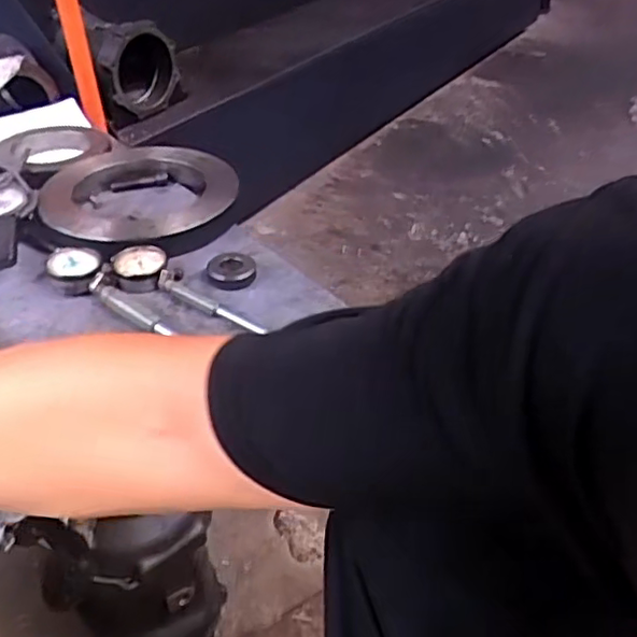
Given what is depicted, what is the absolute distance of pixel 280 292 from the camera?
27.60 inches

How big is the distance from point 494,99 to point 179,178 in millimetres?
1692

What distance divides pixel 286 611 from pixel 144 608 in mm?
202

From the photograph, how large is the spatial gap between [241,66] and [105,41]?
0.437m

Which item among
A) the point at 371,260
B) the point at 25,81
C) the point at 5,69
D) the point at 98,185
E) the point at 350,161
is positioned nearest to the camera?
the point at 98,185

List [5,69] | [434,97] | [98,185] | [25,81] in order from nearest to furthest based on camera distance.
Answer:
[98,185] → [5,69] → [25,81] → [434,97]

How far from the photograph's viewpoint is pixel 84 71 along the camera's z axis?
1237 mm

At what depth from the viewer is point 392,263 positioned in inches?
59.71

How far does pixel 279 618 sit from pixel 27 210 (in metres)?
0.611

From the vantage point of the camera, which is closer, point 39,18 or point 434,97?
point 39,18

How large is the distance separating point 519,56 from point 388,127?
0.827 meters

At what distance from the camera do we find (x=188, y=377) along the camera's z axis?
33.2cm

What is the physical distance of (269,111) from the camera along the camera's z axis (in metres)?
1.739

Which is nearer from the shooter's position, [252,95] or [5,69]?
[5,69]

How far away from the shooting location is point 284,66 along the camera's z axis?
163.2 centimetres

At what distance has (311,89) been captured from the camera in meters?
1.755

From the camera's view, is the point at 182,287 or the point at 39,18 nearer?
the point at 182,287

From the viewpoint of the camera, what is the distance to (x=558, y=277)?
0.676ft

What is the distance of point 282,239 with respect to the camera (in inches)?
64.82

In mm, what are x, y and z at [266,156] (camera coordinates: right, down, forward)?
(-149, -463, 1896)

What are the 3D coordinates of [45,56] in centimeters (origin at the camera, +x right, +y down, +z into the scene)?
(-51.9, -49.9, 126.3)

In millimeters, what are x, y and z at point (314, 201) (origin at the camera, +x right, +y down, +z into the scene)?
(-10, -315, 1788)

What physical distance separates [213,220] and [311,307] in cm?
16.5
